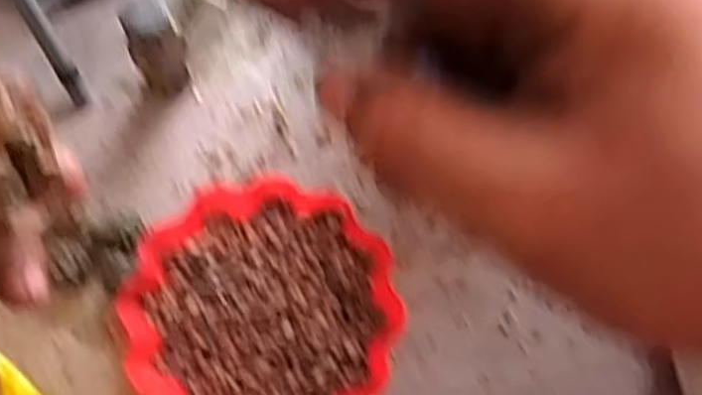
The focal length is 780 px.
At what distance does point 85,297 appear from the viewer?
0.709m

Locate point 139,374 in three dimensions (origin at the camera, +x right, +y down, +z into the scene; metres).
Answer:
(-0.180, 0.151, 0.665)

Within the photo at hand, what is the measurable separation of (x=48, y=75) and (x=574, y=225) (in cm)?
72.1

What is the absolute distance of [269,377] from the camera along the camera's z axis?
26.36 inches

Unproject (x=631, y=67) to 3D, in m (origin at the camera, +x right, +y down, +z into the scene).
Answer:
(0.051, -0.023, 0.141)

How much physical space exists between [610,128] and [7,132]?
13.6cm

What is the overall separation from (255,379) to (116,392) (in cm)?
13.0

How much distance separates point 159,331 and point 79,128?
22.3 cm

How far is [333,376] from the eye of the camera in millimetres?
671

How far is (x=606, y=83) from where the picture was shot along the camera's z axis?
0.470 ft

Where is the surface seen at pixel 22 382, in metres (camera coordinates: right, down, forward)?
(-0.250, 0.141, 0.594)

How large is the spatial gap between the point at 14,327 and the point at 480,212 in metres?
0.642

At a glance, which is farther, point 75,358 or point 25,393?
point 75,358

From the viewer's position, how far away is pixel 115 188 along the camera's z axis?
0.755m

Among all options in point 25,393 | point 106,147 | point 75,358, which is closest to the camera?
point 25,393

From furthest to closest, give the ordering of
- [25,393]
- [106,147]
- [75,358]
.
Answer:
1. [106,147]
2. [75,358]
3. [25,393]

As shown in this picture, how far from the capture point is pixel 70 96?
0.764 m

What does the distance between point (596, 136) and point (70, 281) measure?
25.04 inches

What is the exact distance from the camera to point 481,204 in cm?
15.4

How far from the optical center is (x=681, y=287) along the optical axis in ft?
0.481

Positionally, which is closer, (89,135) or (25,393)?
(25,393)

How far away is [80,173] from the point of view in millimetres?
749

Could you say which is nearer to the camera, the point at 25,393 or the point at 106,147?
the point at 25,393
